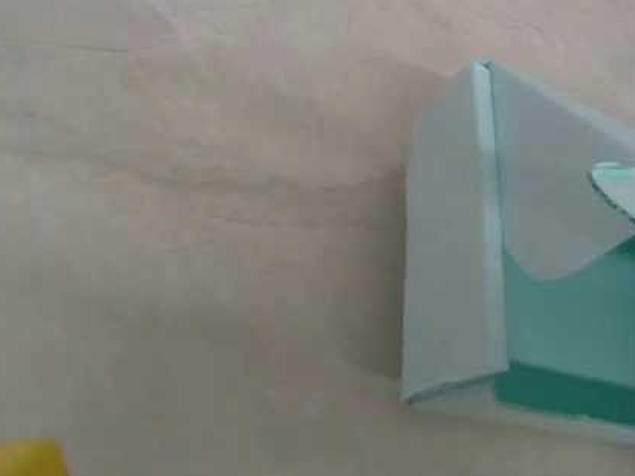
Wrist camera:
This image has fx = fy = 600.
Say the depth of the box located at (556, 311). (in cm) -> I'd estimate 22.0 cm.
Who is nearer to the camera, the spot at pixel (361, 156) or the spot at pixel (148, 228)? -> The spot at pixel (148, 228) is the nearer one.
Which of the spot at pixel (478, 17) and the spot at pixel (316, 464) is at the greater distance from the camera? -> The spot at pixel (478, 17) is farther.
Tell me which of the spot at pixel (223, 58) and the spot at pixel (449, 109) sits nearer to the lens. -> The closer one is the spot at pixel (449, 109).
